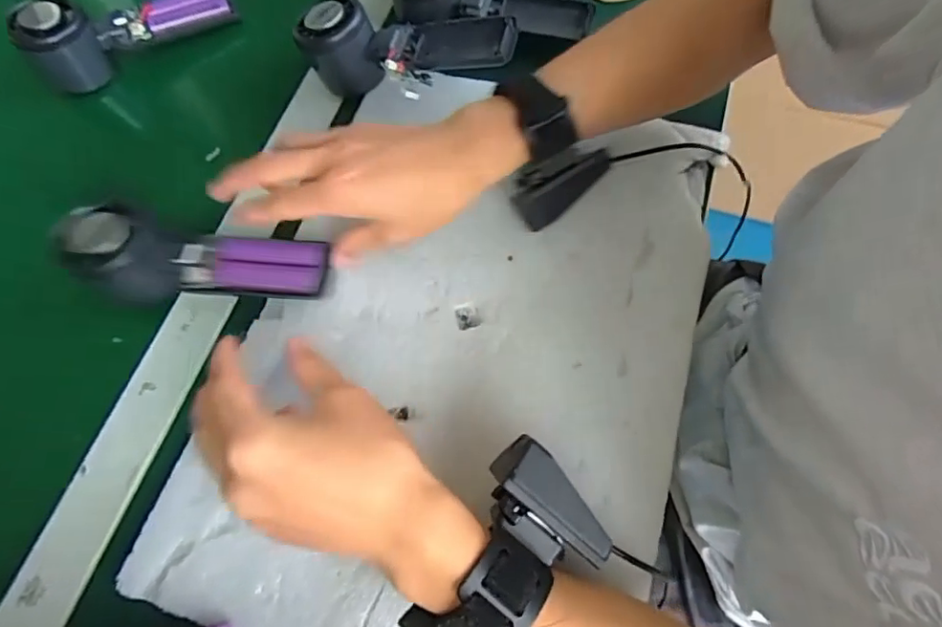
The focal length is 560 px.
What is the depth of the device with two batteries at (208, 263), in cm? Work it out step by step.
Edges: (52, 238), (327, 287)
Physical span ≈ 18.0 cm
Apparent span = sqrt((327 - 52)^2 + (287 - 238)^2) = 279 px
Distance from the camera = focal length * physical span / apparent span = 560 * 18.0 / 279 = 36.1 cm
